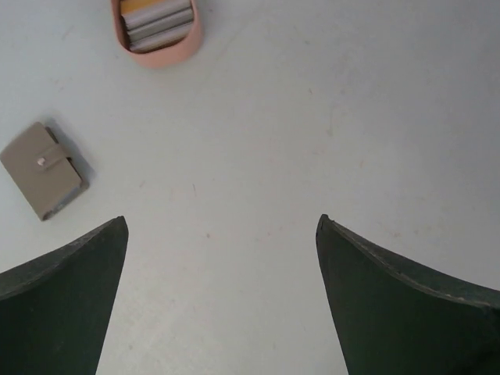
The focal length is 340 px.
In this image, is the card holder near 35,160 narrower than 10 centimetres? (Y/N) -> Y
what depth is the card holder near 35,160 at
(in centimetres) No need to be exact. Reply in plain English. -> Looks like 42 centimetres.
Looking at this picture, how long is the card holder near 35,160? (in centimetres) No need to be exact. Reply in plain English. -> It's about 11 centimetres long.
